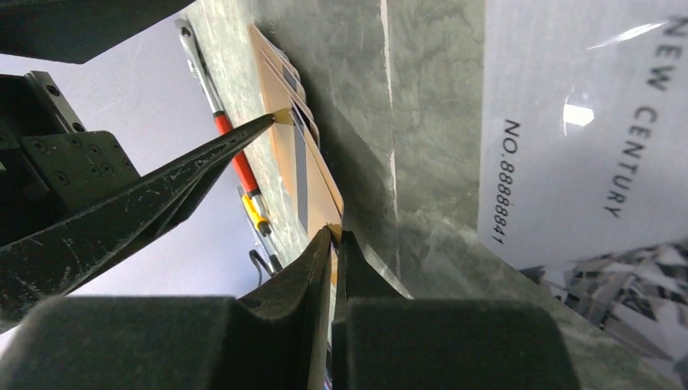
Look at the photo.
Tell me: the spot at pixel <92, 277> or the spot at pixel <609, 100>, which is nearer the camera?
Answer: the spot at pixel <609, 100>
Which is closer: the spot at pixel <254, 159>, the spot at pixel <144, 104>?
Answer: the spot at pixel <254, 159>
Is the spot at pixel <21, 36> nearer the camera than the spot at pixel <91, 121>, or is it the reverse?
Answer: the spot at pixel <21, 36>
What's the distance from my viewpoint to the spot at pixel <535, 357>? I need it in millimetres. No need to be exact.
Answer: 30 millimetres
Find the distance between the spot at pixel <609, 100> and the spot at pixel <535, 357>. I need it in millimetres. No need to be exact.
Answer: 30 millimetres
